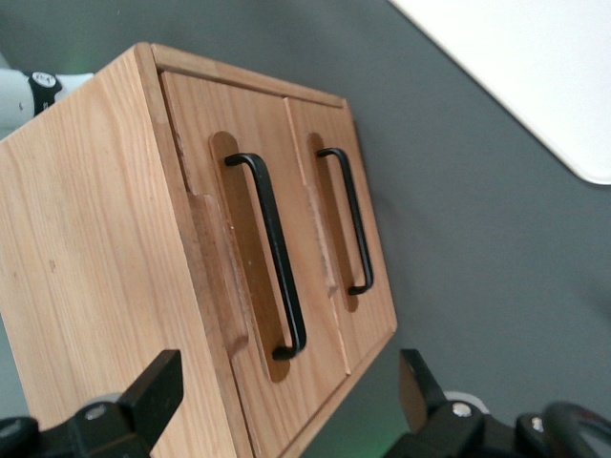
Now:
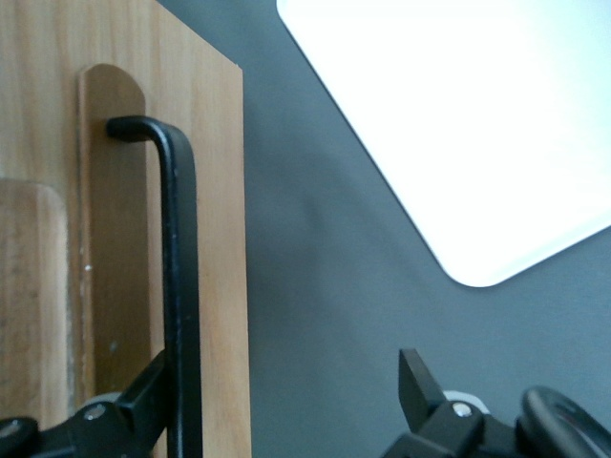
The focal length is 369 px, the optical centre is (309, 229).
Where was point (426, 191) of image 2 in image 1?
[555, 108]
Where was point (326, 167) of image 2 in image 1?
[451, 110]
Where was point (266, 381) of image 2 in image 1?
[428, 301]
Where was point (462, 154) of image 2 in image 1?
[588, 64]
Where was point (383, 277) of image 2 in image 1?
[523, 193]
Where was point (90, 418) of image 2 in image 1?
on the gripper
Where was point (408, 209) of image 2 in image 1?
[539, 128]
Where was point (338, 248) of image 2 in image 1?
[475, 177]
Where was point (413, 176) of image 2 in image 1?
[540, 97]
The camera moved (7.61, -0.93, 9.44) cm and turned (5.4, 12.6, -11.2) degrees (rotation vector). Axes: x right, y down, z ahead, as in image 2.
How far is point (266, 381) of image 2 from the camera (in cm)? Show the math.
Match in image 1: (428, 301)
Lens distortion: small
Corrected for the turn = (428, 301) rotated by (-5.4, -12.6, 11.2) degrees = (326, 348)
Parallax in x = 326 − 266 = 60 px
Pixels from centre = 326 − 309 = 17 px
Depth = (focal length × move right − pixels from centre × move ahead) ÷ parallax = (369 × 7.61 − 17 × 9.44) ÷ 60 = (2808.09 − 160.48) ÷ 60 = 2647.61 ÷ 60 = 44.1 cm
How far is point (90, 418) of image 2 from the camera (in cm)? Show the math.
Match in image 1: it moves with the camera, so can't triangulate
Depth by eye ≈ 9.4 cm
